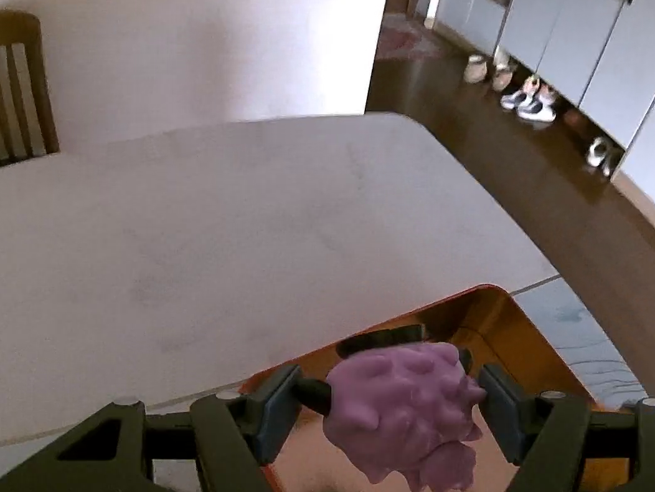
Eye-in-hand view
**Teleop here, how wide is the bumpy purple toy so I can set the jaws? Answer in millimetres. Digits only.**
44

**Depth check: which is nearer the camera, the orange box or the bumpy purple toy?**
bumpy purple toy

